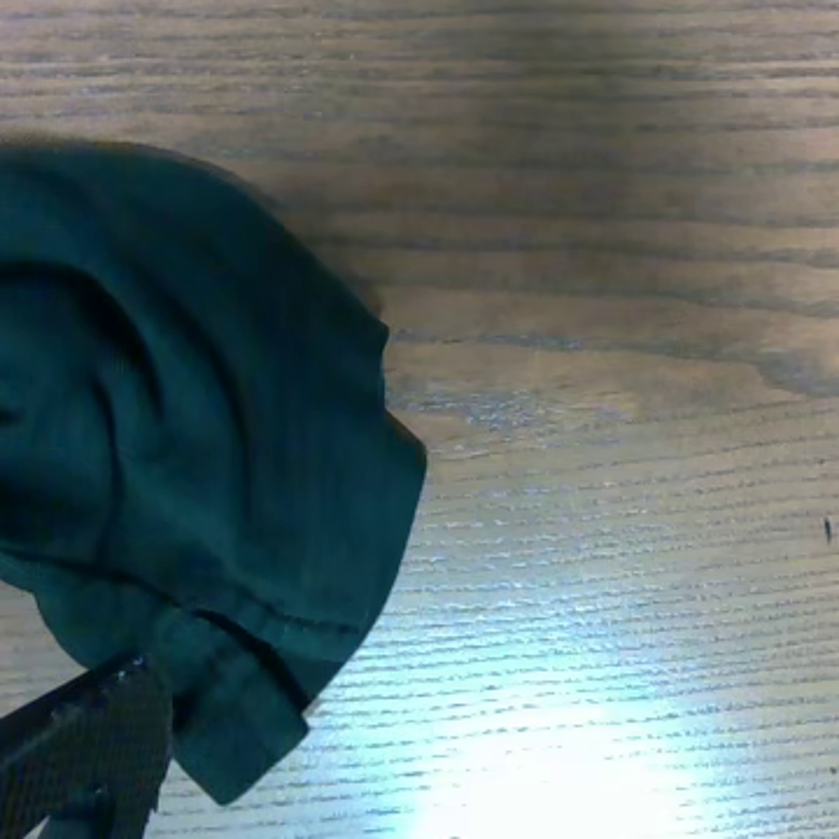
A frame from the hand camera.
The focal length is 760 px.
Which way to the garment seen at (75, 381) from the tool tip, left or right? That's left.
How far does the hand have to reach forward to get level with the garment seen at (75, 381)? Looks like 0.084 meters.
